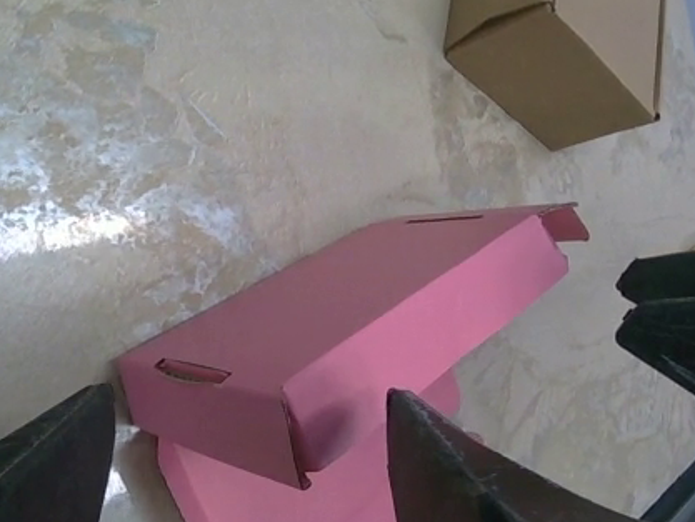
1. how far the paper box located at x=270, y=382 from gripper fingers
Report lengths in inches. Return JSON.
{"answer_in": 0.3}
